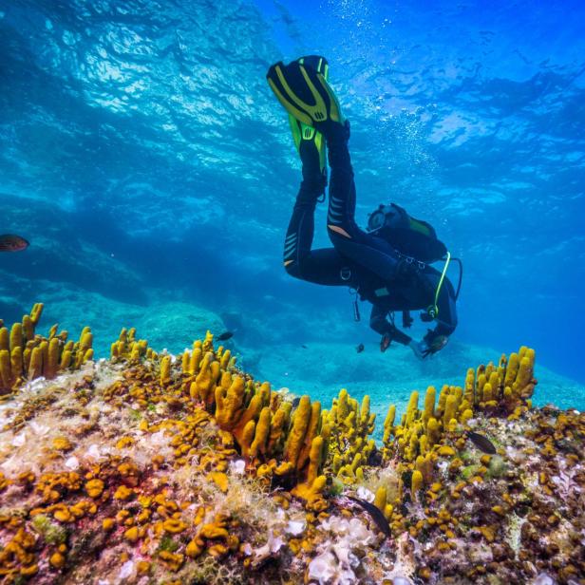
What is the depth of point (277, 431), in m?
2.256
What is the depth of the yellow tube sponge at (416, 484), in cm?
237.8
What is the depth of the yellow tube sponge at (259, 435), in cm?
215.8
